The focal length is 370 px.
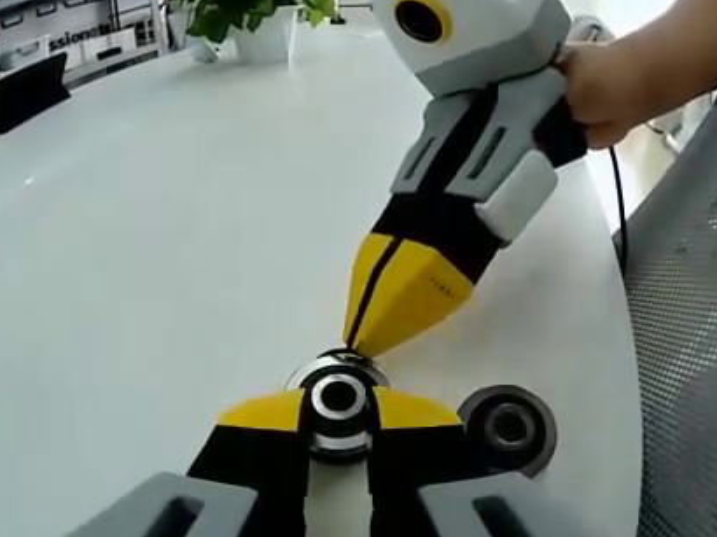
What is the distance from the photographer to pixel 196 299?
0.622 feet

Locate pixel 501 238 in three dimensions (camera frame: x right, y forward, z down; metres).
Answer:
(0.052, 0.128, -0.010)

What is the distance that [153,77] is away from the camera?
67.6 cm

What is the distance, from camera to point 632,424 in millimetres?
128

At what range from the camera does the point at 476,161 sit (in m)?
0.131

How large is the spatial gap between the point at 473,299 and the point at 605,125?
12.3cm

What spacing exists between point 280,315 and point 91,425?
0.370 ft

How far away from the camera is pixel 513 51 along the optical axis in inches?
4.61

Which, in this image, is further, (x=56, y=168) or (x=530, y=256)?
(x=56, y=168)

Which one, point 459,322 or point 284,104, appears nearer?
point 459,322

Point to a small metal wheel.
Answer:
[338, 394]

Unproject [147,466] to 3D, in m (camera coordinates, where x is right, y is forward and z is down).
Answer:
(-0.084, 0.118, 0.084)

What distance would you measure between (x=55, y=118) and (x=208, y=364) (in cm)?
71.5

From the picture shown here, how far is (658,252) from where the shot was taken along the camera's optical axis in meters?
0.187

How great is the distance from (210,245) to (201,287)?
39 mm

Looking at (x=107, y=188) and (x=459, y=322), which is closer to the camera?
(x=459, y=322)

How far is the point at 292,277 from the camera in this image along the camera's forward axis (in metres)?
0.206

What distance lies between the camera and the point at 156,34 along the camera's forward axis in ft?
5.852
